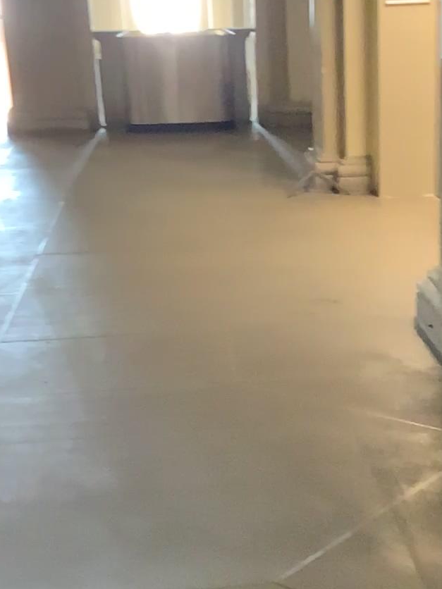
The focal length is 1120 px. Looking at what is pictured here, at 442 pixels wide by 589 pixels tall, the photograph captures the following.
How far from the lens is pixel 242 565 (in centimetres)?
302

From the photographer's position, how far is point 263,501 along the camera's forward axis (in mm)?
3395

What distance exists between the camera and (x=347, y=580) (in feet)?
9.50

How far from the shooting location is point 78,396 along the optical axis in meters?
4.35

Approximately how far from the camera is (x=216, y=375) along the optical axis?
4.49 metres

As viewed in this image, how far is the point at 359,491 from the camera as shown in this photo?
3419 mm

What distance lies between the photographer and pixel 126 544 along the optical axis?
3.19m
